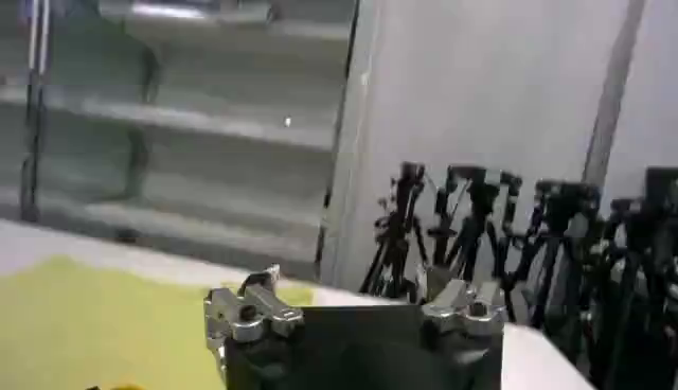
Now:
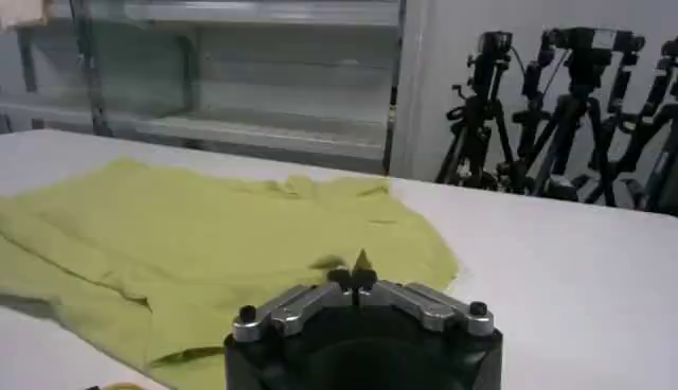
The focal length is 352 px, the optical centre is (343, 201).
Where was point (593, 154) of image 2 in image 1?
[494, 265]
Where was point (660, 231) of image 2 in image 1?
[520, 344]
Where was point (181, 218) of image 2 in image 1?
[118, 324]
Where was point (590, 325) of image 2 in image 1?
out of view
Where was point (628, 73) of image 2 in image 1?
[514, 202]
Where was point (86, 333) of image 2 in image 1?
out of view
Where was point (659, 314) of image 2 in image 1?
out of view
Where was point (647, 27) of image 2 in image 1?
[525, 168]
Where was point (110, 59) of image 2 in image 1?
[56, 146]
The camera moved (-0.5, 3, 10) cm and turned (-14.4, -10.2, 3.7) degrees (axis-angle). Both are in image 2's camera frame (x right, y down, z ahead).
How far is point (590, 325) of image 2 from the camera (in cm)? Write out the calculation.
Same point in image 1: out of view, so can't triangulate
Depth by eye ≈ 26.3 cm
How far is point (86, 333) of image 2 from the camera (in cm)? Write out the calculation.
Same point in image 1: out of view, so can't triangulate
Depth by eye ≈ 23.0 cm
